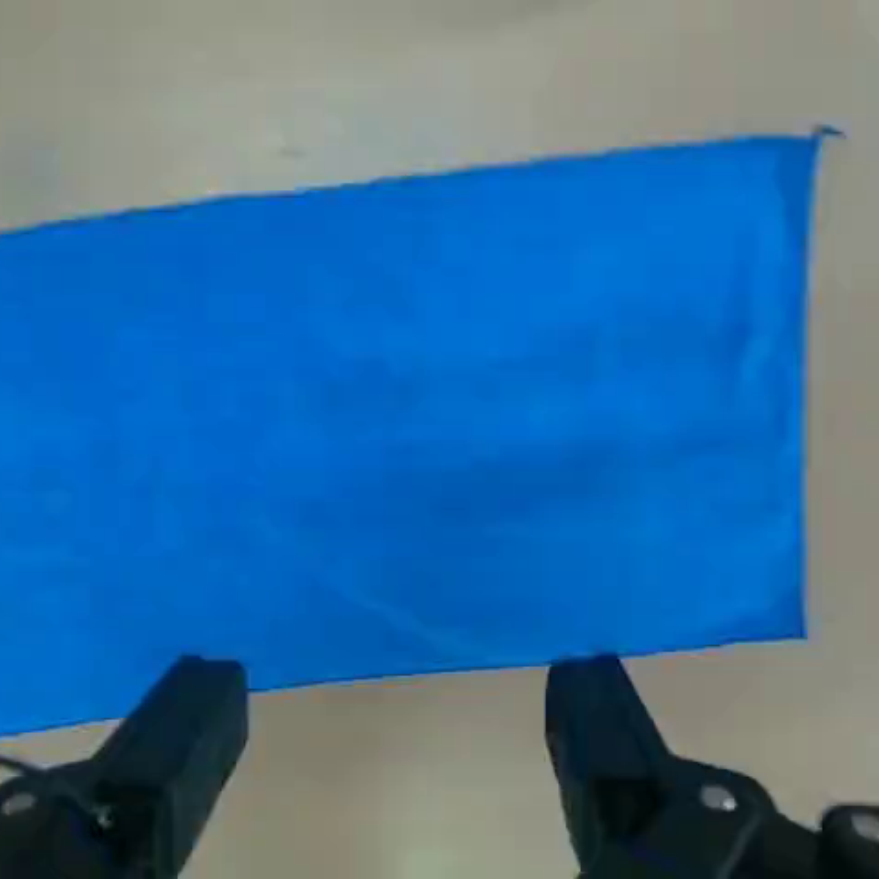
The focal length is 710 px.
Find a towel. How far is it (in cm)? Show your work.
Pixel: (348, 403)
Edges: (305, 192), (366, 677)
Span in the image = √((366 - 305)² + (677 - 192)²) = 489 px
Real span ≈ 33.7 cm
Distance from the camera = focal length × real span / span in the image = 710 × 33.7 / 489 = 48.9 cm
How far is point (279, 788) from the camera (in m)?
0.55
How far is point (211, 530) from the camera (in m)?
0.48
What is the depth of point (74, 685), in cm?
51.4
